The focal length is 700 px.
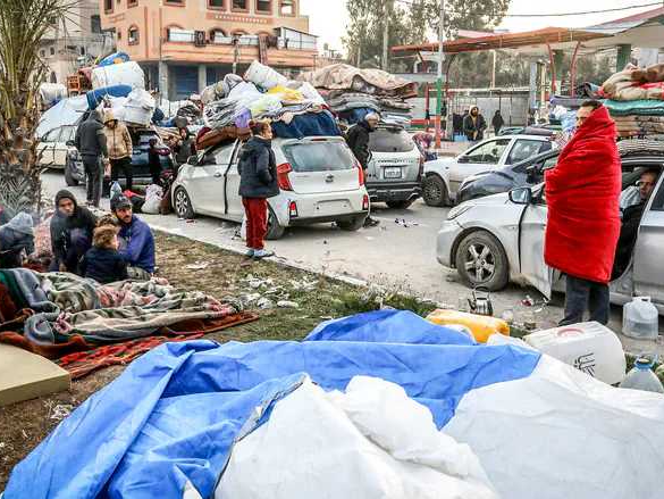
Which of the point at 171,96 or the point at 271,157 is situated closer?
the point at 271,157

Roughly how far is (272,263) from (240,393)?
5631 millimetres

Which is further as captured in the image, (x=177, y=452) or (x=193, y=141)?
(x=193, y=141)

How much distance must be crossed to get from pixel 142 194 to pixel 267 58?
41.0 metres

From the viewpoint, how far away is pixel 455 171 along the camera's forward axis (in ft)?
46.7

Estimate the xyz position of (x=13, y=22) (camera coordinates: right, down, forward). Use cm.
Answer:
(-419, -298, 910)

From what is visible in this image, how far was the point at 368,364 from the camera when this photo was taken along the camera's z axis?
3982mm

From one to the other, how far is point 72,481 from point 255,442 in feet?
2.82

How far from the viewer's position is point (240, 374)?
12.6ft

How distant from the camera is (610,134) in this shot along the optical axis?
238 inches

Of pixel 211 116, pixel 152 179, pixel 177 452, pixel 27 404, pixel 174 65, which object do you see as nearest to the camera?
pixel 177 452

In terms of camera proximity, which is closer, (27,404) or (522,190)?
(27,404)

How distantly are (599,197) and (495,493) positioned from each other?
13.1 feet

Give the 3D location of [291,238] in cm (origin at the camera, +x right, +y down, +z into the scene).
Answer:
(-65, -18, 1108)

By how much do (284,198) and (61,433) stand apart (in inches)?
285

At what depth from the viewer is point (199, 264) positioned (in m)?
9.14

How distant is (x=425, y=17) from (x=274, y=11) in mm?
18542

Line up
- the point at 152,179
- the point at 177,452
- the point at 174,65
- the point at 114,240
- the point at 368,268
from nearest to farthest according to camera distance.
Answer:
the point at 177,452 → the point at 114,240 → the point at 368,268 → the point at 152,179 → the point at 174,65

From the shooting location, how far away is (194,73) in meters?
55.4

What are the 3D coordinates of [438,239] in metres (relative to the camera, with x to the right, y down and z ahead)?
(1.26, -0.12, 8.30)

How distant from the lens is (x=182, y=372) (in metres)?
3.84

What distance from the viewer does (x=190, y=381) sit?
3833 millimetres

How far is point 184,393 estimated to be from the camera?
3771 millimetres
